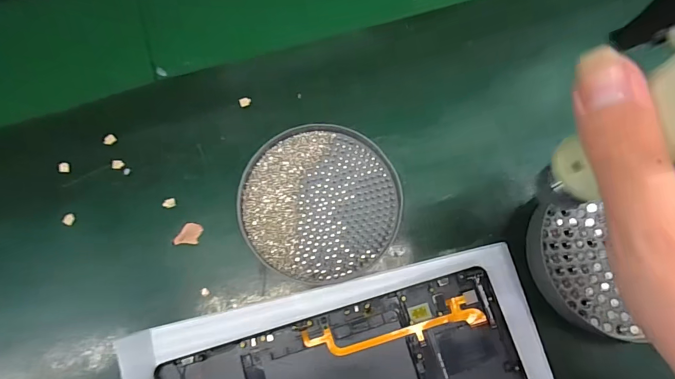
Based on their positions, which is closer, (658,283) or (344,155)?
(658,283)

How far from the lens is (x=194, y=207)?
285mm

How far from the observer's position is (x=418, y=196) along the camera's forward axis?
0.295m

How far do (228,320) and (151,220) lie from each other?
0.093 metres

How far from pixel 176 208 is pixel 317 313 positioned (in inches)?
5.14

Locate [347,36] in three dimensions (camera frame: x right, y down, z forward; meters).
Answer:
(0.008, -0.127, 0.325)

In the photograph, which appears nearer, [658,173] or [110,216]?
[658,173]

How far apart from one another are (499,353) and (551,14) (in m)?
0.250

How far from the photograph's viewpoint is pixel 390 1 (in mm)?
457

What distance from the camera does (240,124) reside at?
0.991 ft

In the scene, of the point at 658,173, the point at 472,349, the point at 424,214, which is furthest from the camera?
the point at 424,214

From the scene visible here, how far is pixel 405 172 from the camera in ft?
0.978

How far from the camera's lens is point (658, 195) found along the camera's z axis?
133mm

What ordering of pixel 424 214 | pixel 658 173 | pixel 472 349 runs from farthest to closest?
1. pixel 424 214
2. pixel 472 349
3. pixel 658 173

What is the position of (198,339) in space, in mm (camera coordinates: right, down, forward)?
(-93, 100, 250)

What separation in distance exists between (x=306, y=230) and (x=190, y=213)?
8.9 centimetres

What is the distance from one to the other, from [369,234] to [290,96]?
12.7 cm

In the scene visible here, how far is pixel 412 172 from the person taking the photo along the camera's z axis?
11.75 inches

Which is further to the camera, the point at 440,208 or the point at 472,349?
the point at 440,208

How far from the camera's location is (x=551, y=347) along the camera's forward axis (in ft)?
0.877

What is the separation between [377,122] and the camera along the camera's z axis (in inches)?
12.20

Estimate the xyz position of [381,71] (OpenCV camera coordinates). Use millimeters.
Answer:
(36, -97, 322)

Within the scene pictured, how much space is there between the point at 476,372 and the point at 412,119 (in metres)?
0.190
